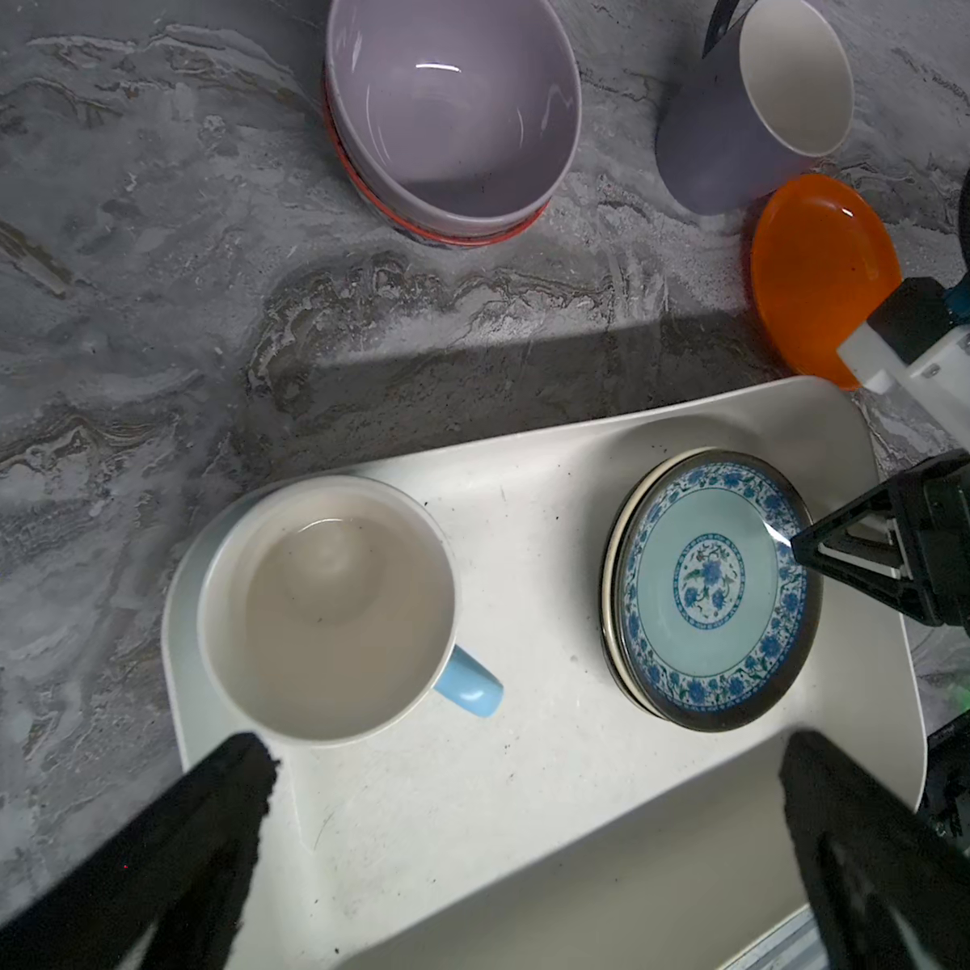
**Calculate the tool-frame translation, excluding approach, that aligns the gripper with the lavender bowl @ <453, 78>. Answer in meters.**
Go 0.035 meters left and 0.124 meters up.

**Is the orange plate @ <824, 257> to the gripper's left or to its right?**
Right, no doubt.

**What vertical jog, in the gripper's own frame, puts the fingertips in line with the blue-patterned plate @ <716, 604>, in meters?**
You'd move 0.136 meters down.

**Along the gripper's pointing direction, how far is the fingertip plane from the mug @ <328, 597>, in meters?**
It's 0.150 meters.

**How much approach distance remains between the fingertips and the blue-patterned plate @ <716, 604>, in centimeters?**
19.3 centimeters forward.

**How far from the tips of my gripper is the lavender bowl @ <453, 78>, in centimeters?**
Something like 30.4 centimeters.

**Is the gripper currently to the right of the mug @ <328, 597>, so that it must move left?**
Yes

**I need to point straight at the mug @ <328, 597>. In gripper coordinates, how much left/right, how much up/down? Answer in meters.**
It's 0.096 meters left and 0.092 meters down in the gripper's frame.

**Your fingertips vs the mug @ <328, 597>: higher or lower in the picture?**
The fingertips are lower in the picture.

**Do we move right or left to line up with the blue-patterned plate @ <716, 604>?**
Hmm, right.

